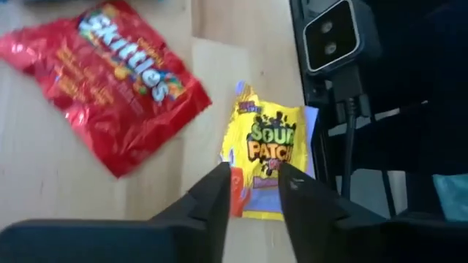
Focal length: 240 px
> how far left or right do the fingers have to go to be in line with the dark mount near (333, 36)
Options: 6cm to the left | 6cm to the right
6cm to the right
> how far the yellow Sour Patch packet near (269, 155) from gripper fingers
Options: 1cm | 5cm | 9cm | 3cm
5cm
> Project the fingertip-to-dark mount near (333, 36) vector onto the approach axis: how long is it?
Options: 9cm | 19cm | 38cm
9cm
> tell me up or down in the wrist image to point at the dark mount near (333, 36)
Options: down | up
up
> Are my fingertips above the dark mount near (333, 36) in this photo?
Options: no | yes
no
